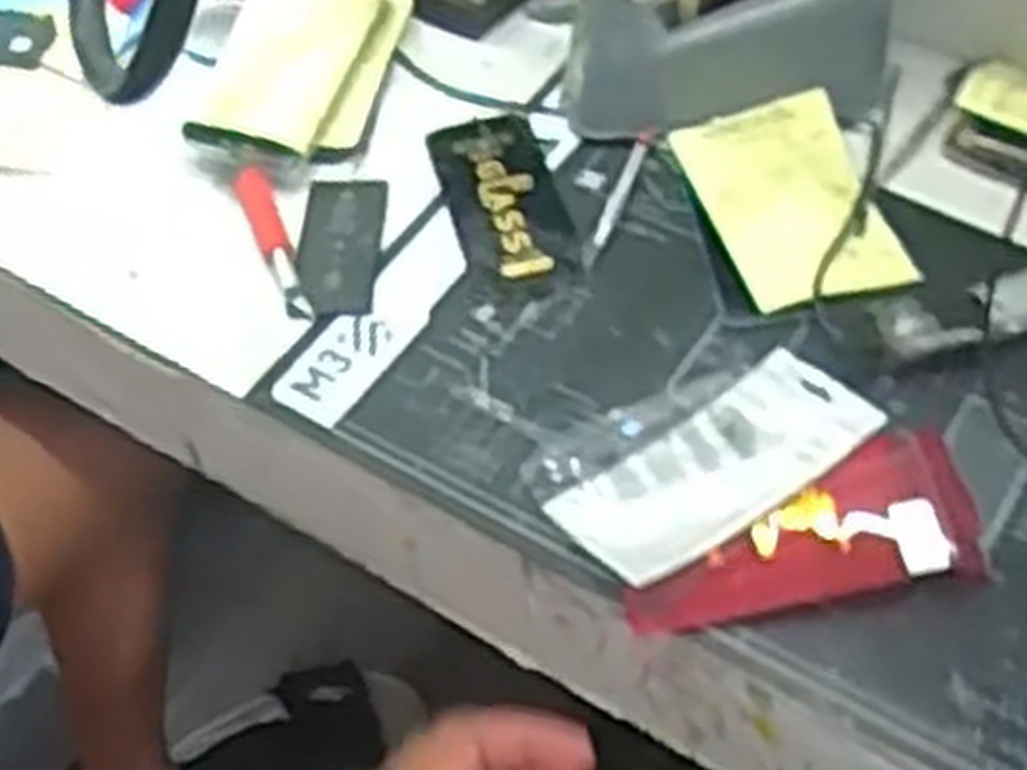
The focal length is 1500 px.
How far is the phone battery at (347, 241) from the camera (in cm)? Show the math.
Endpoints: (347, 181), (330, 317)
Actual size ≈ 8.2 cm
Size in pixels = √((347 − 330)² + (317 − 181)²) = 137 px
Distance from the camera = focal length × actual size / size in pixels = 1500 × 8.2 / 137 = 89.8 cm
